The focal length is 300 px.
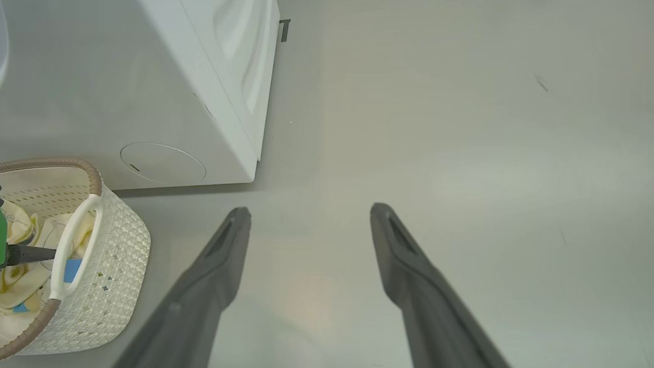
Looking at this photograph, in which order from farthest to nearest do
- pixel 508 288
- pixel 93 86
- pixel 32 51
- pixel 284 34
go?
pixel 284 34
pixel 508 288
pixel 93 86
pixel 32 51

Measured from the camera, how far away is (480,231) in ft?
1.29

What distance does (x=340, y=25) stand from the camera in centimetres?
63.7

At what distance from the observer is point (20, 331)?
0.38 meters

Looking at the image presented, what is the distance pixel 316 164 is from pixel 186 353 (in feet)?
1.37

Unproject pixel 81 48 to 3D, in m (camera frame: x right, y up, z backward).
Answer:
(-0.204, 0.113, -0.235)

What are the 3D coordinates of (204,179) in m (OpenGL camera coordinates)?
(-0.180, 0.006, -0.437)

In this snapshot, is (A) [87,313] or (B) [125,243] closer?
(A) [87,313]

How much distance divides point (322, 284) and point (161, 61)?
0.30 metres

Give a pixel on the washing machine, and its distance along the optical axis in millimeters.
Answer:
[207, 65], 303 millimeters

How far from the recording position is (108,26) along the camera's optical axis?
21.9 centimetres

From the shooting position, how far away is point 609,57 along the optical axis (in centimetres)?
51.3

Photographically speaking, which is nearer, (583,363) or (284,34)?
(583,363)

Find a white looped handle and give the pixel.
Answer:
(71, 244)

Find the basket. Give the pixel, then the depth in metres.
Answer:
[114,262], 0.342 metres

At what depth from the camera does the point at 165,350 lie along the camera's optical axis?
0.06m

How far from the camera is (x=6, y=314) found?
14.76 inches

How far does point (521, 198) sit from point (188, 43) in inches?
17.00

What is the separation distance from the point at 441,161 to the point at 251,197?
0.937 ft

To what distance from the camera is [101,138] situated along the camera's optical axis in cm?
34.5
